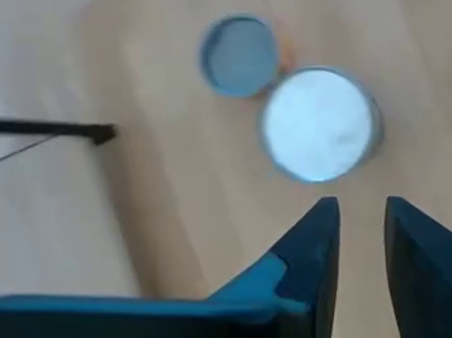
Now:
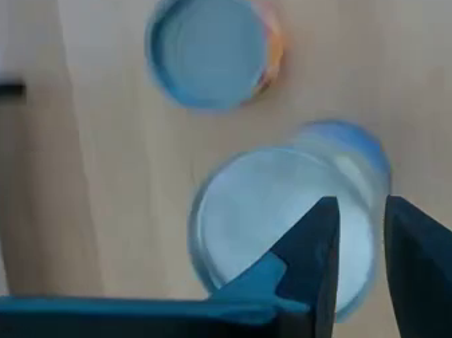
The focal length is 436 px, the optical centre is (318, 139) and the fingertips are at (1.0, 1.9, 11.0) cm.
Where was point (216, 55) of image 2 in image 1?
[246, 59]
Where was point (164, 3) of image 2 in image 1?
[208, 34]
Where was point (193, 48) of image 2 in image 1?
[231, 58]
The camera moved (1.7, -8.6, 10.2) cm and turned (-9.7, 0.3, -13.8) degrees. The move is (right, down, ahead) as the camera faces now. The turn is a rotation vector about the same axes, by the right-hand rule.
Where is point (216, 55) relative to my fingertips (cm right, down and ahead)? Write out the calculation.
Same point in image 1: (246, 59)
Lens distortion: small
With the camera's turn undone = (246, 59) rotated by (9.7, -0.3, 13.8) degrees = (271, -36)
Shift in y = -36 - 55 = -91 px
Pixels from centre = -36 - 139 = -175 px
Depth = (focal length * move down - pixels from centre * move ahead) / shift = (436 * (-8.6) - (-175) * 10.2) / (-91) = (-3749.6 - (-1785)) / (-91) = -1964.6 / (-91) = 21.6 cm
Right of the camera = (x - centre x) * depth / focal length = (216 - 318) * 21.6 / 436 = -5.1 cm
Down from the camera = (y - centre y) * depth / focal length = (55 - 139) * 21.6 / 436 = -4.2 cm
Offset = (right, down, depth) - fingertips = (-5.1, -4.2, 21.6) - (1.0, 1.9, 11.0) = (-6.1, -6.1, 10.6) cm
Would closing now pinch that exact spot? no
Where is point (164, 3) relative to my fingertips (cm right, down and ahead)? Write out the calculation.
Same point in image 1: (208, 34)
Lens distortion: small
With the camera's turn undone = (208, 34) rotated by (9.7, -0.3, 13.8) degrees = (238, -73)
Shift in y = -73 - 3 = -76 px
Pixels from centre = -73 - 139 = -212 px
Depth = (focal length * move down - pixels from centre * move ahead) / shift = (436 * (-8.6) - (-212) * 10.2) / (-76) = (-3749.6 - (-2162.4)) / (-76) = -1587.2 / (-76) = 20.9 cm
Right of the camera = (x - centre x) * depth / focal length = (164 - 318) * 20.9 / 436 = -7.4 cm
Down from the camera = (y - centre y) * depth / focal length = (3 - 139) * 20.9 / 436 = -6.5 cm
Offset = (right, down, depth) - fingertips = (-7.4, -6.5, 20.9) - (1.0, 1.9, 11.0) = (-8.4, -8.4, 9.9) cm
Would closing now pinch that exact spot? no
